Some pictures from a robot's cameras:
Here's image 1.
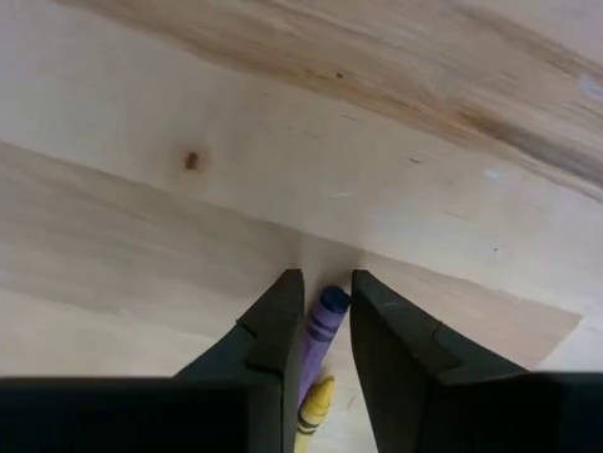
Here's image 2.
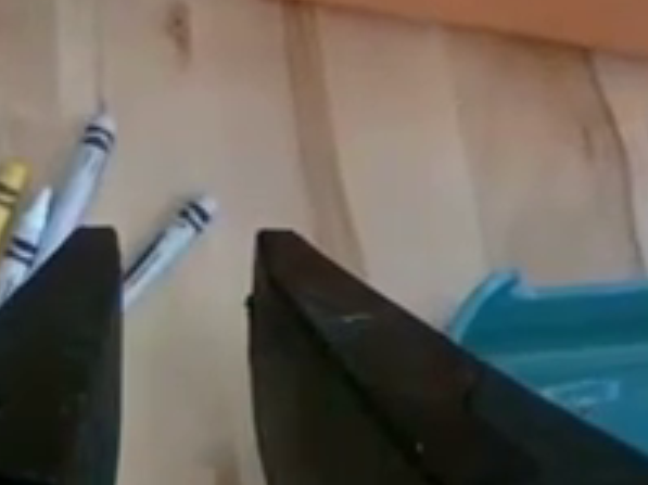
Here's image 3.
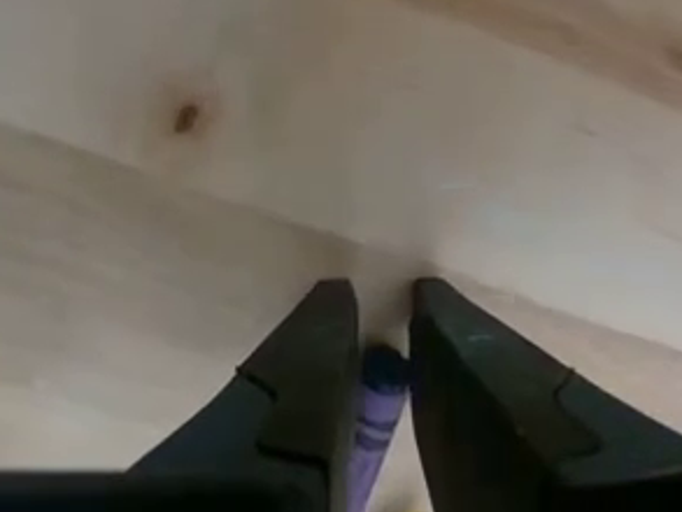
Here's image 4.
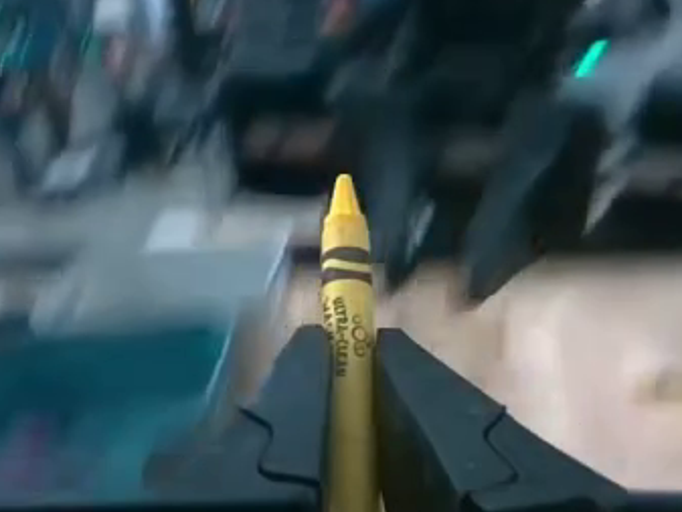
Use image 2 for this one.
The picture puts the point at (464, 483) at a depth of 2.6in.
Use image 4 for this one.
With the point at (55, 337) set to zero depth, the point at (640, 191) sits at -9.7in.
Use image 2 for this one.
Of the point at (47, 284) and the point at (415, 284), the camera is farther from the point at (415, 284).
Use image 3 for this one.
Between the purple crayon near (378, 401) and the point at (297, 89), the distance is 1.9in.
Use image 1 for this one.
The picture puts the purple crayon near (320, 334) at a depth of 4.5in.
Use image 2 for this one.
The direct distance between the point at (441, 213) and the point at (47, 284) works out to 10.8in.
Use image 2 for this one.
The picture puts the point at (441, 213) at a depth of 14.0in.
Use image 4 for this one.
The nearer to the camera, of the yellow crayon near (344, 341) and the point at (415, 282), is the yellow crayon near (344, 341).
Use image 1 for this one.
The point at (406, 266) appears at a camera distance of 4.4in.
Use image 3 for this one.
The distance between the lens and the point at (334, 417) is 2.7in.
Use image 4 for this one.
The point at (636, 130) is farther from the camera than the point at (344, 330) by 4.5in.
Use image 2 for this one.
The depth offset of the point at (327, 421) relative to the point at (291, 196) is -10.1in.
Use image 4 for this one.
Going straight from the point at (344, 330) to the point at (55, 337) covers 17.2in.
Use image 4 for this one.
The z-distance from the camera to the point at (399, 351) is 3.8in.
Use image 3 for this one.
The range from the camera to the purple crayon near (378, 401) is 4.5in.
